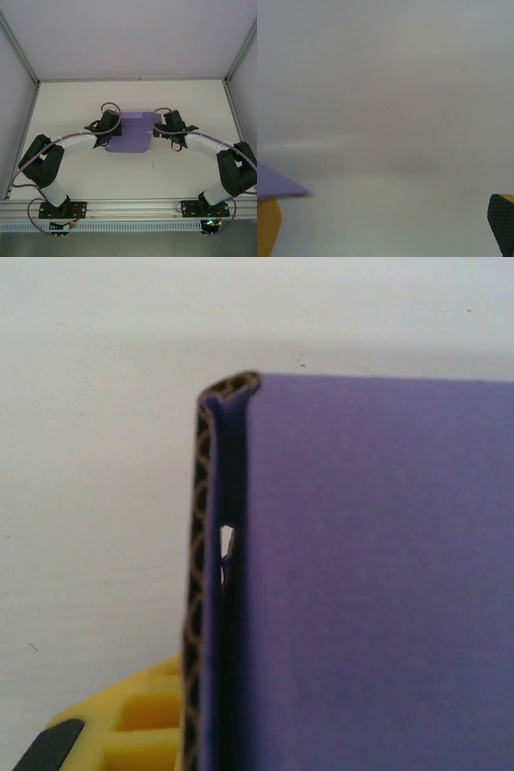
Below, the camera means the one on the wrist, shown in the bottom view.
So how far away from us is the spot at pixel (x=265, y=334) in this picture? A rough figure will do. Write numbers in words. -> Eight inches.
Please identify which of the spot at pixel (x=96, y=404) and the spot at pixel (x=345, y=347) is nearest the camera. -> The spot at pixel (x=96, y=404).
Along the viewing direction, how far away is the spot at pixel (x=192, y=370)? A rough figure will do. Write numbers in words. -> Eight inches.
